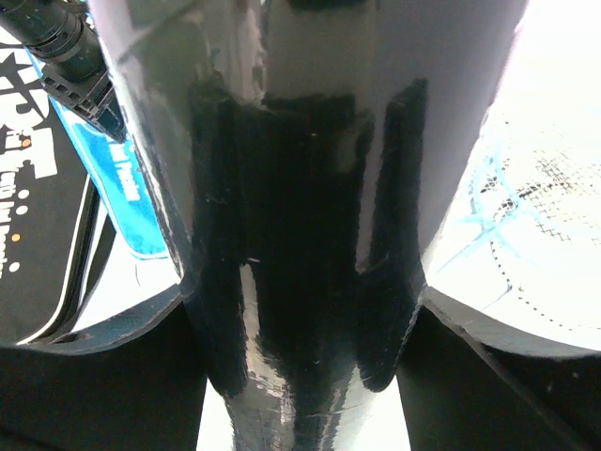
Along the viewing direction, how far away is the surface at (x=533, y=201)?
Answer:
Depth: 47.7cm.
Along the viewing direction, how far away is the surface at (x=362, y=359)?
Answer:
Depth: 8.4cm.
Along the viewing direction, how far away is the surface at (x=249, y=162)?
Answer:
Depth: 5.1cm.
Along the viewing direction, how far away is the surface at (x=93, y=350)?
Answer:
Depth: 6.3cm.
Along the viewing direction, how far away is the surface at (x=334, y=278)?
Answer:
Depth: 6.4cm.
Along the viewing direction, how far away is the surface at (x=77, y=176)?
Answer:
Depth: 46.0cm.
